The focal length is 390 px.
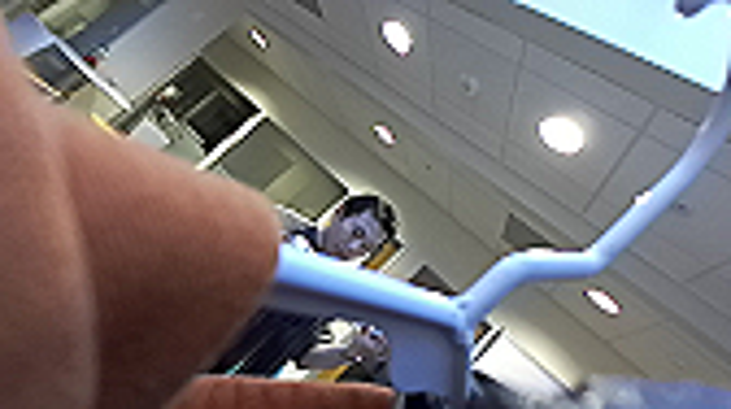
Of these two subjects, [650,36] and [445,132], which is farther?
[445,132]

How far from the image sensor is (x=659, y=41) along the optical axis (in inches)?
57.62

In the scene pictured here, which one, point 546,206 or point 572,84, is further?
point 546,206

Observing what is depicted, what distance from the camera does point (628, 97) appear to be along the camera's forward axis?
160.9cm

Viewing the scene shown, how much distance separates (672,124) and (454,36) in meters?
1.108

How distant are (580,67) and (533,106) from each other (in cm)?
36.8

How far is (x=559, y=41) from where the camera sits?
167.4 cm

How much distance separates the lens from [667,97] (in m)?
1.486

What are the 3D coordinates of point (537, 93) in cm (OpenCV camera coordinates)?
(89.2, -61.3, 196.1)

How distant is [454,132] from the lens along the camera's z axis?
2.756 m

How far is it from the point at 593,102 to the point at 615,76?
0.171 meters

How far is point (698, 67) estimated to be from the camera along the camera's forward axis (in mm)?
1396

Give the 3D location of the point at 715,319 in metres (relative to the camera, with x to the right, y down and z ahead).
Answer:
(1.868, 0.550, 2.037)

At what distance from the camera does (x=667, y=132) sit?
1.576m

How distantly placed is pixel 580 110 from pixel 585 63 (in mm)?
256

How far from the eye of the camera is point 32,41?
2.530m
